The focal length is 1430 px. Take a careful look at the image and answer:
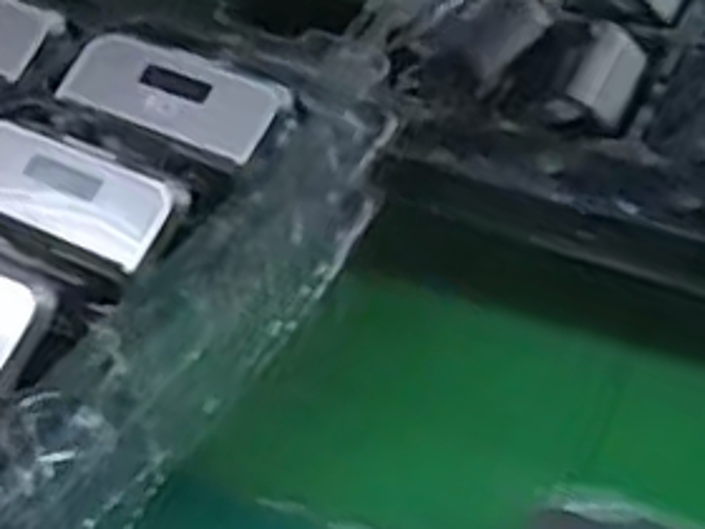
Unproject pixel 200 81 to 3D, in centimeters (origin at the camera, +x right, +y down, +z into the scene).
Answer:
(-5.0, -5.9, 46.3)

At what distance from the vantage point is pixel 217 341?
0.421m

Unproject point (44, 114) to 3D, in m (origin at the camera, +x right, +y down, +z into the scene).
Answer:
(-0.103, -0.050, 0.472)

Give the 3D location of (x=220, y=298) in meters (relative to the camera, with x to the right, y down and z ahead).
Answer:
(-0.039, 0.010, 0.423)

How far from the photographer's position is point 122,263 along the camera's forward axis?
40.3 cm

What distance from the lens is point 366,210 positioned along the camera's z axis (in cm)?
50.3

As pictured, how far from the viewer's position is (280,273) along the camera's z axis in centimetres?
44.7

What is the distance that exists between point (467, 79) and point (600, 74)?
0.058 meters

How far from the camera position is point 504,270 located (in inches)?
24.16

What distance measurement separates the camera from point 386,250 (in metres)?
0.615

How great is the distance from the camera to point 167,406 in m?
0.406

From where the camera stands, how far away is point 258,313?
0.440 m

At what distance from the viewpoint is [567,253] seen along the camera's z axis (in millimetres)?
609
